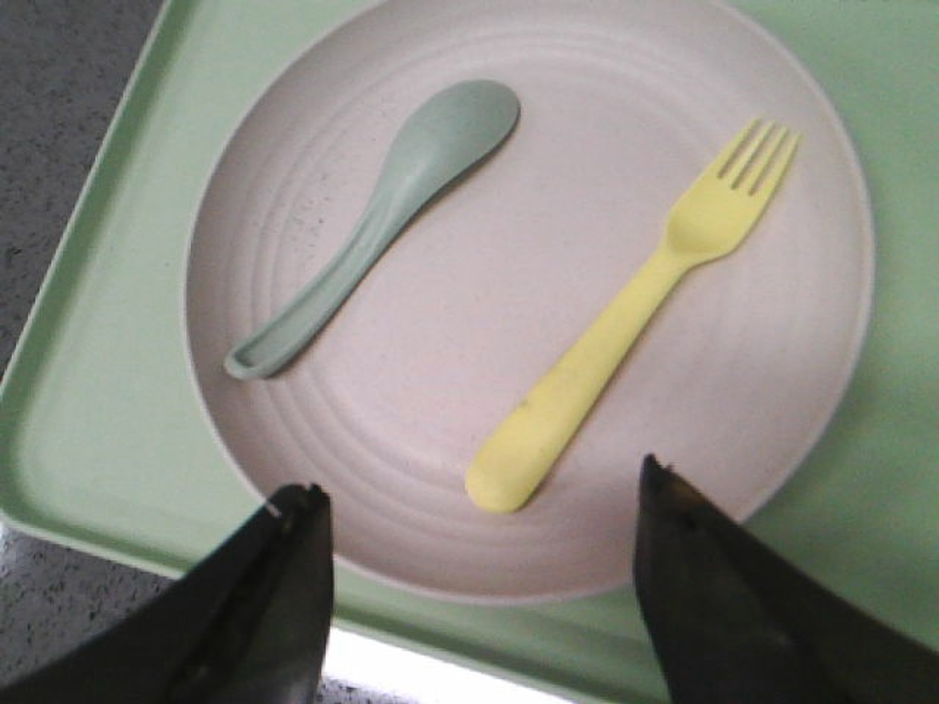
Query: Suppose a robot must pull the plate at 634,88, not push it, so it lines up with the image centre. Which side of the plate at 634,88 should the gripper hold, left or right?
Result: Left.
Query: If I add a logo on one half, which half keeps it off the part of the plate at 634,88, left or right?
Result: Left.
